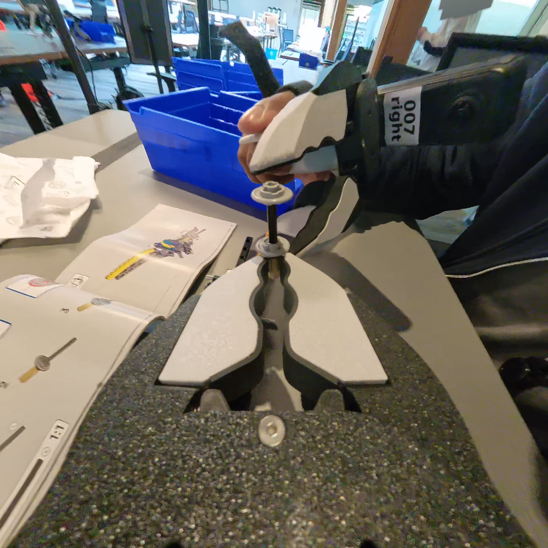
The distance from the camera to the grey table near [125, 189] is 371 millimeters.
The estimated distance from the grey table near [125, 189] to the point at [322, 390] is 431 millimeters.
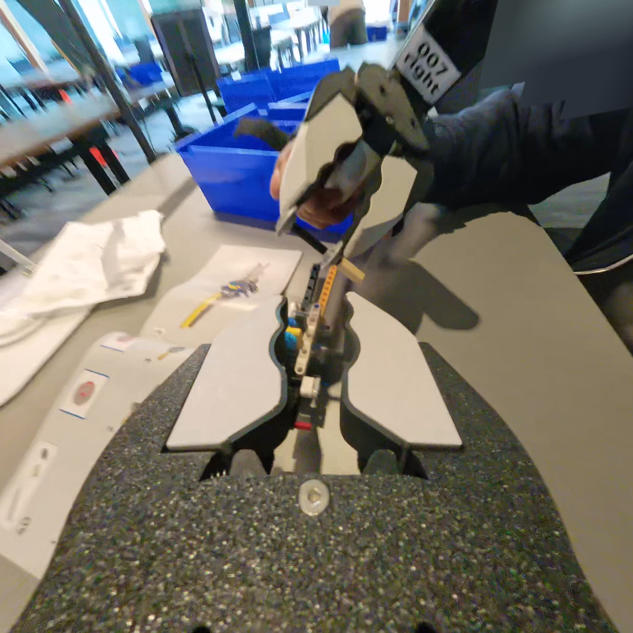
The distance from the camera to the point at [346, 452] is 196 millimeters.
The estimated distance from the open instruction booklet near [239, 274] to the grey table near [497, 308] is 294 millimeters.
